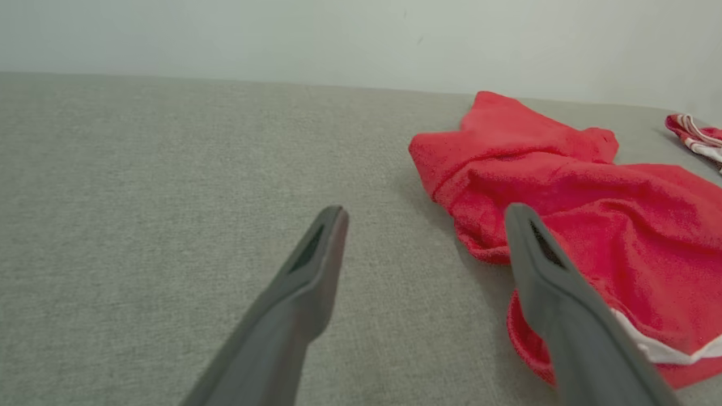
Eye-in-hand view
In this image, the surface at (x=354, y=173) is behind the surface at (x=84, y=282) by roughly 3 inches.
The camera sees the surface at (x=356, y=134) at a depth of 12 inches.
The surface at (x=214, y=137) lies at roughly 11 inches from the camera.
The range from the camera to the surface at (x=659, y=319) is 8 inches.
